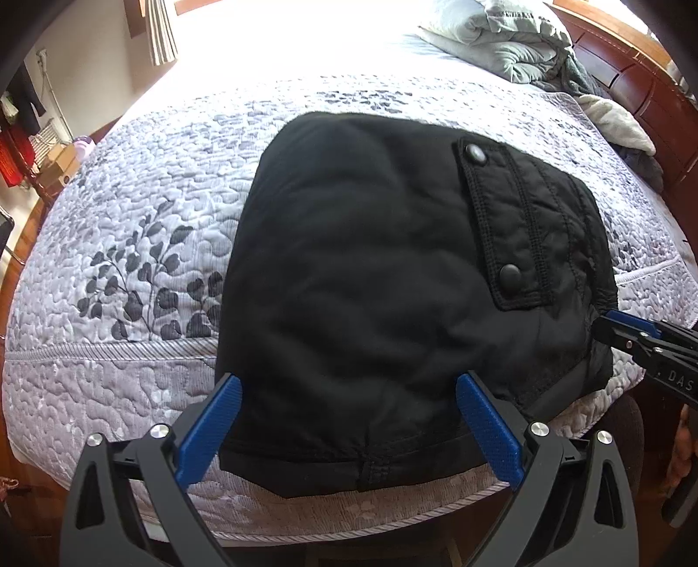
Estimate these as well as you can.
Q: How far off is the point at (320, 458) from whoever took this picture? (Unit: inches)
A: 3.8 inches
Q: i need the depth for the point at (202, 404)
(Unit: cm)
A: 8.2 centimetres
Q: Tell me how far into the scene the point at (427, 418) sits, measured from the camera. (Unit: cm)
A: 10.3 centimetres
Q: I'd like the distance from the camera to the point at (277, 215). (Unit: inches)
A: 5.3 inches
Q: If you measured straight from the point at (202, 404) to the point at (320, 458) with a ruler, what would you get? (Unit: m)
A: 0.052 metres
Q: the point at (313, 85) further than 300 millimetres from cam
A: yes
